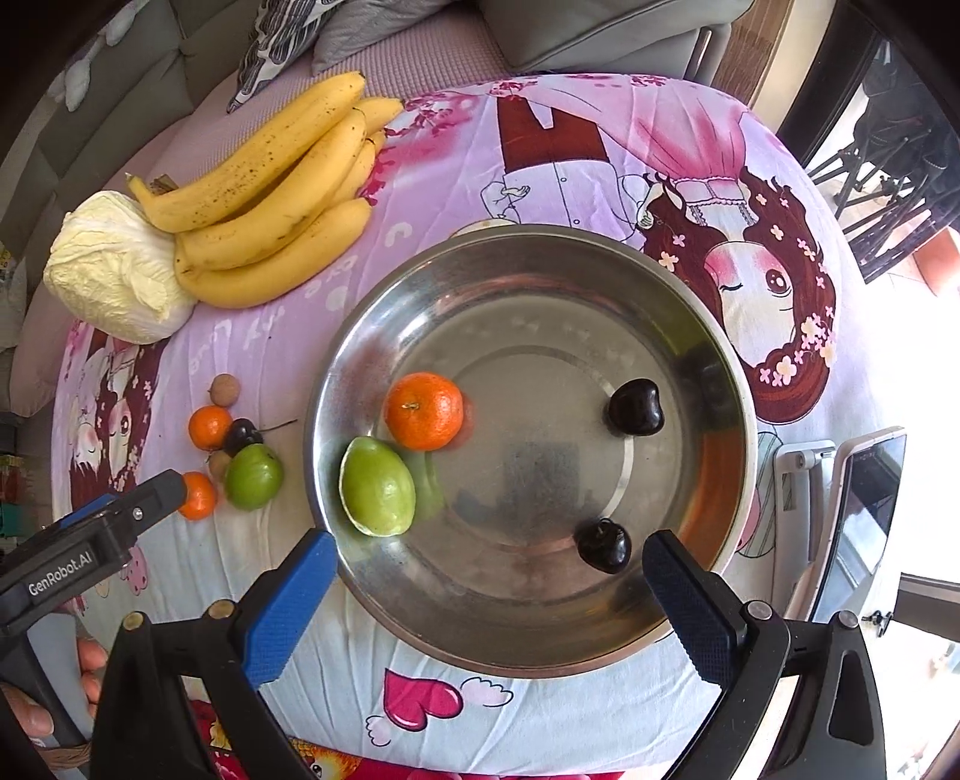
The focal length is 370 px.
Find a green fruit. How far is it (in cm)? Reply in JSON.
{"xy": [378, 497], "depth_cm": 17.1}
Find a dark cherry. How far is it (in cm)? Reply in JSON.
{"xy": [605, 545], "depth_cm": 16.5}
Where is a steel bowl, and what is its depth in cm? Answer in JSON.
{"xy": [538, 318], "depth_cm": 20.4}
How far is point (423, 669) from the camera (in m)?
0.183
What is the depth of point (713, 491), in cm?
16.5
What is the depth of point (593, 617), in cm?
17.2
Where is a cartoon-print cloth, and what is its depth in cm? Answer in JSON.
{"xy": [671, 169], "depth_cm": 20.3}
